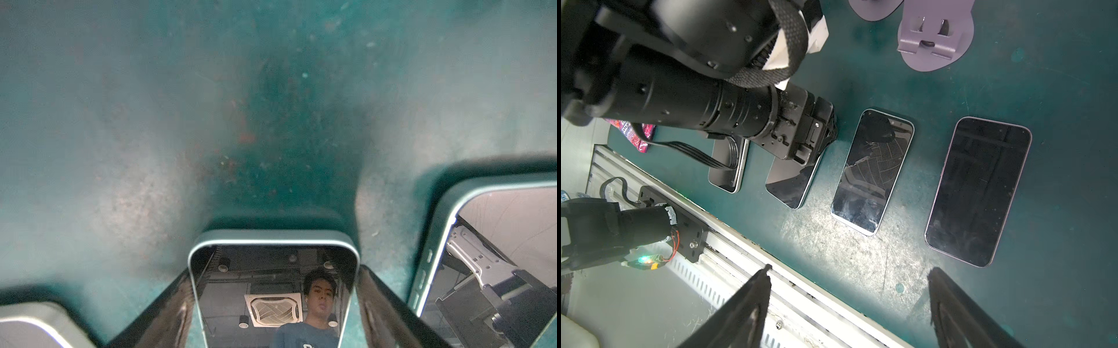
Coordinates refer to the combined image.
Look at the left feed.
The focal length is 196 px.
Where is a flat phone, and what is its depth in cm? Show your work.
Location: (273, 301)
Opposite edges: (193, 289), (352, 289)
Size in pixels = 352 - 193 = 159 px
Actual size ~ 7.3 cm
Distance = focal length * actual size / size in pixels = 196 * 7.3 / 159 = 9.0 cm
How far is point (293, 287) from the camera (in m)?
0.088
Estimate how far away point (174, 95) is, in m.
0.067
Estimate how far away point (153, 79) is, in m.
0.065
